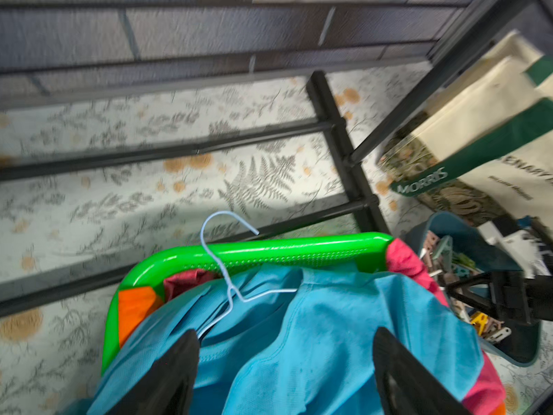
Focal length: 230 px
Prompt: Is the blue t-shirt at (325, 345) further back in the scene than point (190, 153)? Return JSON.
Response: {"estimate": false}

Prompt: Measure how far the green basket at (289, 249) and the blue t-shirt at (325, 345) are from each other. In mm, please. Return JSON.
Response: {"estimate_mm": 106}

Prompt: Judging by depth only, is point (523, 207) nearer to the viewer than the green basket at (289, 249)? Return JSON.
Response: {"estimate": false}

Prompt: Checking: how far is point (468, 337) from my camera right now, in mm? Return JSON.
Response: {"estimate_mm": 270}

